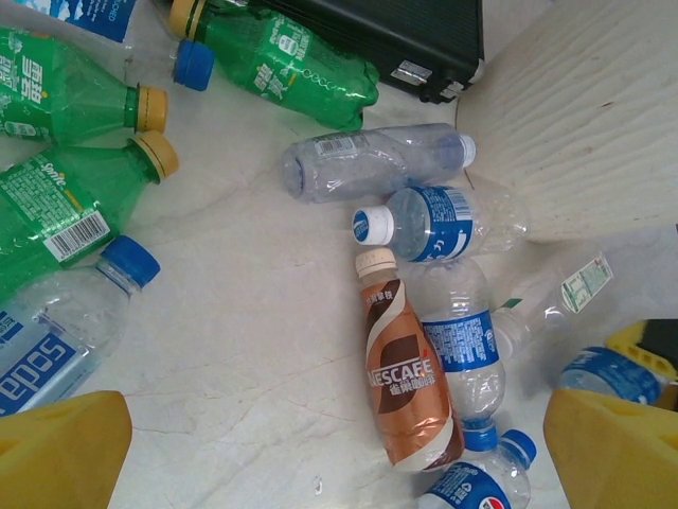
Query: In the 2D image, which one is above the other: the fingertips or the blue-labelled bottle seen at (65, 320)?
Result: The blue-labelled bottle seen at (65, 320) appears above the fingertips in the 2D image.
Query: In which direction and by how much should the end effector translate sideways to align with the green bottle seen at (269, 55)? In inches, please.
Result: For the green bottle seen at (269, 55): 2in left.
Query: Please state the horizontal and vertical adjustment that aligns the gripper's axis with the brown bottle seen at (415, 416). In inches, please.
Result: Go 2in right and 6in down.
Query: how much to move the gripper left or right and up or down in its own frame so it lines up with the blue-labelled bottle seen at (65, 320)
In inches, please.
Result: Shift 5in left and 2in down.
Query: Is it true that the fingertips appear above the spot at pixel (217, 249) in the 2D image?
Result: No.
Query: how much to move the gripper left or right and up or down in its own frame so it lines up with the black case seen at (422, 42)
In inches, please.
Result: Move 3in right and 3in up.
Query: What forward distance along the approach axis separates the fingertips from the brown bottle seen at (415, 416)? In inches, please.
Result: The brown bottle seen at (415, 416) is 6in ahead.
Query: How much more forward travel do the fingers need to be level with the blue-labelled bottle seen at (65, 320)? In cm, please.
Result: 11cm along the approach axis.
